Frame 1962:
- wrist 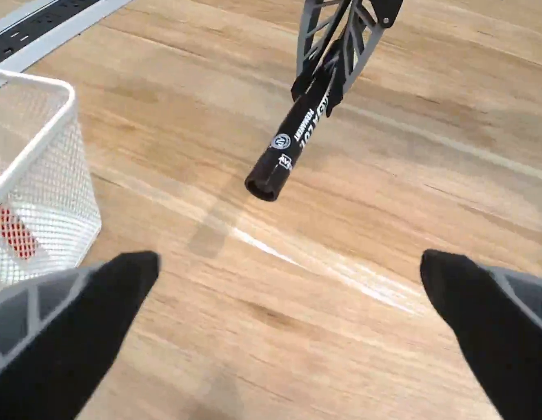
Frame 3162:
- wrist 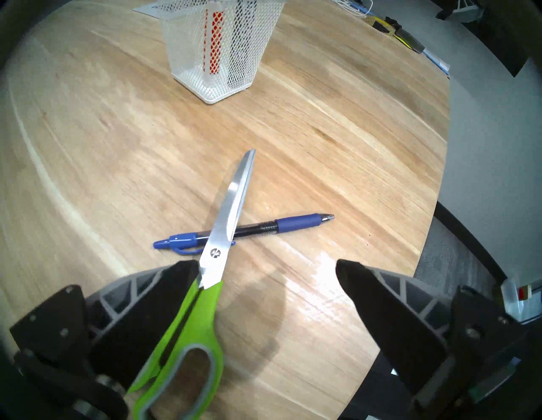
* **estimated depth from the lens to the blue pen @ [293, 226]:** 0.161 m
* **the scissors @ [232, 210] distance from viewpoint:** 0.145 m
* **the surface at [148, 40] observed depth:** 0.241 m
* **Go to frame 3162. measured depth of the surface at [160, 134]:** 0.179 m
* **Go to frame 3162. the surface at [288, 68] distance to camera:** 0.279 m
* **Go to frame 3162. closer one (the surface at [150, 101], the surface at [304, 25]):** the surface at [150, 101]
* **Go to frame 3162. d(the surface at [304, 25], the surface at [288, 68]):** 0.228 m
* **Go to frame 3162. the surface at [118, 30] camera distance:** 0.245 m
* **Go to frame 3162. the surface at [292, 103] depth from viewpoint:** 0.244 m
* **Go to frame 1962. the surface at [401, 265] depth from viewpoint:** 0.263 m
